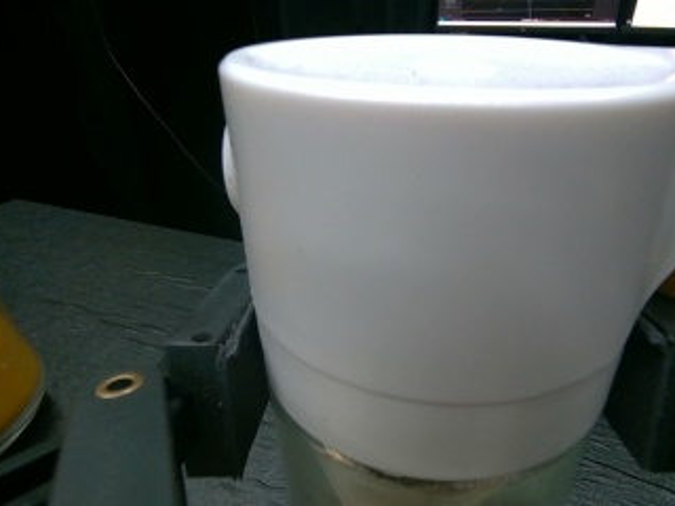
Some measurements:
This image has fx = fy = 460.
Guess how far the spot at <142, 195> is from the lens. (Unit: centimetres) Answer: 132.0 cm
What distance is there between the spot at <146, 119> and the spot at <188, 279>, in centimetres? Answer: 113.4 cm
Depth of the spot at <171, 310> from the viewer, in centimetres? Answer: 21.9 cm
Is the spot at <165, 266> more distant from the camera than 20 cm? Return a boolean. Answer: True
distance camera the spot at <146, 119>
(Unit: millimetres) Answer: 1233 mm
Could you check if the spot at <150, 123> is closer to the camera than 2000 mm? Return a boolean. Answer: True
